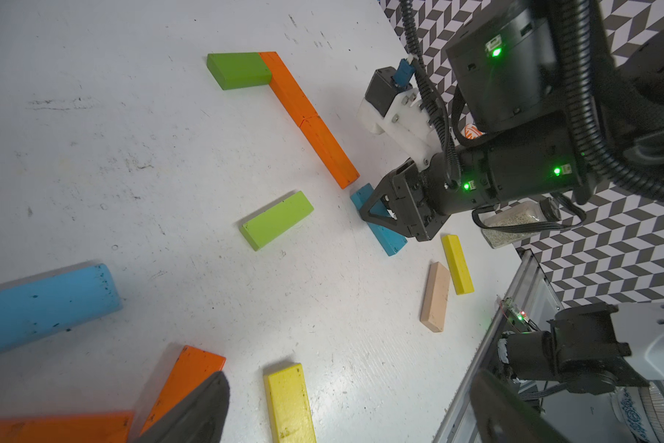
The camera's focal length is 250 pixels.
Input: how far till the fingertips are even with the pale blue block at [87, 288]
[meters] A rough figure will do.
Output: Approximately 0.06 m.
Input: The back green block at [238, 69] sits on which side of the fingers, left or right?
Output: For the back green block at [238, 69], it's left.
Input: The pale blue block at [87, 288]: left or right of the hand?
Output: That's left.
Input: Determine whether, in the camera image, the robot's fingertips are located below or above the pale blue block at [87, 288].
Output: The robot's fingertips appear below the pale blue block at [87, 288] in the camera image.
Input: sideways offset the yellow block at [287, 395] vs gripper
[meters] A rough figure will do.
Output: About 0.04 m to the left, I think.
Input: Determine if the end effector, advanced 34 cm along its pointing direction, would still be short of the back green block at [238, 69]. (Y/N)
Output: N
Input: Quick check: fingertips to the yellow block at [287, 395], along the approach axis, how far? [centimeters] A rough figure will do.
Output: The yellow block at [287, 395]: 6 cm.
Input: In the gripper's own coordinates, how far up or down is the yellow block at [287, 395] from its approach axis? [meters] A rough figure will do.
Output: The up/down move of the end effector in its own frame that lines it up with the yellow block at [287, 395] is 0.10 m down.
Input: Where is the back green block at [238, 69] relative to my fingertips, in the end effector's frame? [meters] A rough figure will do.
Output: The gripper should go 0.11 m to the left, 0.12 m up and 0.26 m forward.
